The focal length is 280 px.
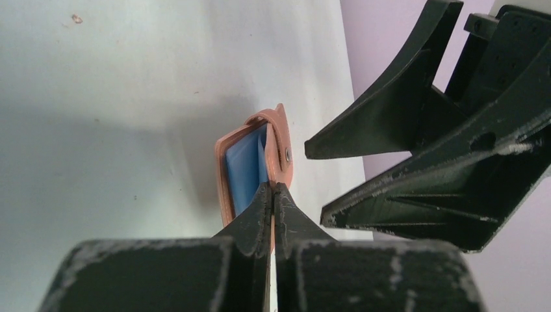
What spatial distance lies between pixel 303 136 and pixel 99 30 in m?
0.231

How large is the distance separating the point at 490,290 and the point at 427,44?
0.586 m

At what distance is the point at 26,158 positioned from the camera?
104 mm

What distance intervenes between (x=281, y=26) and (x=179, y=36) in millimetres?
171

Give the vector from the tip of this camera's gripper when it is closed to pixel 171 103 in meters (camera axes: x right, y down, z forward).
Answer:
(-0.062, -0.050, 0.019)

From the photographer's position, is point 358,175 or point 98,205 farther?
point 358,175

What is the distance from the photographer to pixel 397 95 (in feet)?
0.576

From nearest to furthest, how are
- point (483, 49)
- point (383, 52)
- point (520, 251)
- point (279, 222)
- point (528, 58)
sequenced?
point (279, 222) → point (528, 58) → point (483, 49) → point (520, 251) → point (383, 52)

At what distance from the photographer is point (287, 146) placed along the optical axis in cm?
18.8

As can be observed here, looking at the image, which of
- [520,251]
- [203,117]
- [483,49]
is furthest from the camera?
[520,251]

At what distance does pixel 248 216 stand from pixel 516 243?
2.055 feet

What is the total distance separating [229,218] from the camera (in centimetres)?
16.0

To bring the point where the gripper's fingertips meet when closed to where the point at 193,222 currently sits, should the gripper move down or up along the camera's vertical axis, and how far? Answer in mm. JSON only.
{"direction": "down", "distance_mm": 22}

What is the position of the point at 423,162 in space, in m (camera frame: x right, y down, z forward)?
(0.065, 0.003, 0.123)

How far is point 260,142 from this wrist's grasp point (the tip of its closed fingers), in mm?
29

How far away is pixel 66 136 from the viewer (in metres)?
0.117

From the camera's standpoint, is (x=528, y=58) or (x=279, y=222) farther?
(x=528, y=58)

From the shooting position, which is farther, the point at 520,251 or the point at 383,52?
the point at 383,52

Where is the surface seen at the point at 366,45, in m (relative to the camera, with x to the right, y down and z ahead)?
(0.203, -0.254, 0.632)

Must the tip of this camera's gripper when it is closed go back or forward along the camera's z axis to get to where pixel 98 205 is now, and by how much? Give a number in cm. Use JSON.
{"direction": "back", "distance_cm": 2.5}

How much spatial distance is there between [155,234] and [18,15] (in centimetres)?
11.0

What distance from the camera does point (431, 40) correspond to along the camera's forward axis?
15.9 cm

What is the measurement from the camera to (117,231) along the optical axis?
5.12 inches

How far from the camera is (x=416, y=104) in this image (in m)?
0.181

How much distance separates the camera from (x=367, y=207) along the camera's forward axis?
138 millimetres

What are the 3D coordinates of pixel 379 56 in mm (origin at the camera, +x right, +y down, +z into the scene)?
(229, -224, 619)

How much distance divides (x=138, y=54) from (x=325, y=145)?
126 millimetres
